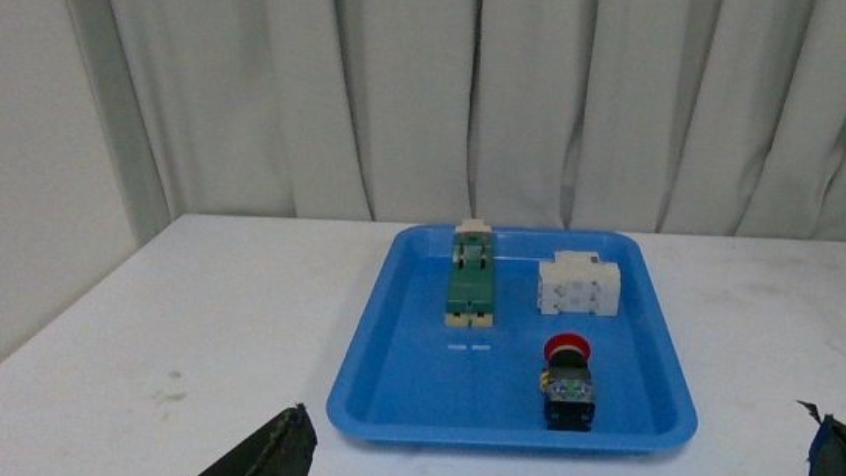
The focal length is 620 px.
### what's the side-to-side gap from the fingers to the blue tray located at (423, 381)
0.069 metres left

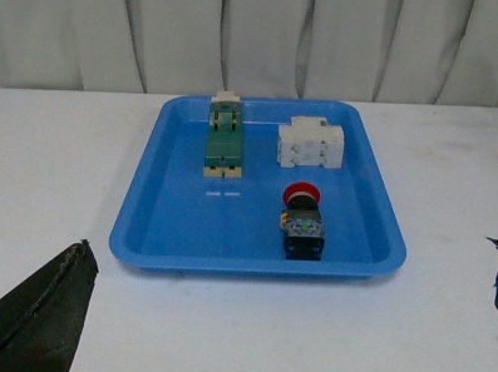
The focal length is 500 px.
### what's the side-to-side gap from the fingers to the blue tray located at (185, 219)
0.069 metres left

